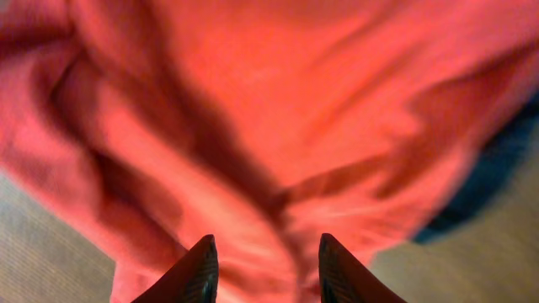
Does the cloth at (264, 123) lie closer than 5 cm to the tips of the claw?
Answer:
no
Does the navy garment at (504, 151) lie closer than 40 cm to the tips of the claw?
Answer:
yes
